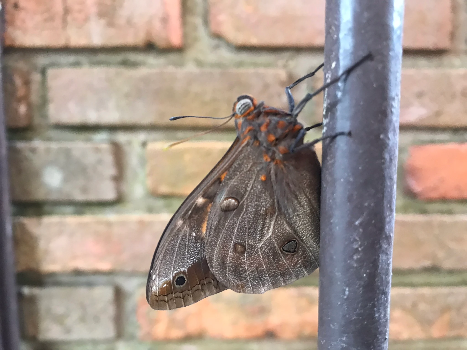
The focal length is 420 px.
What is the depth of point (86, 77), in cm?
36.6
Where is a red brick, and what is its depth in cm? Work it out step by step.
Position in the image: (155, 93)
Endpoints: (49, 99), (292, 79)
Apparent size = √((292 - 49)² + (99 - 79)²) = 244 px
Actual size ≈ 21.5 cm
Depth = focal length · actual size / apparent size = 420 · 21.5 / 244 = 37.0 cm
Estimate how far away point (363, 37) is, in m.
0.186
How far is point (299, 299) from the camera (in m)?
0.393
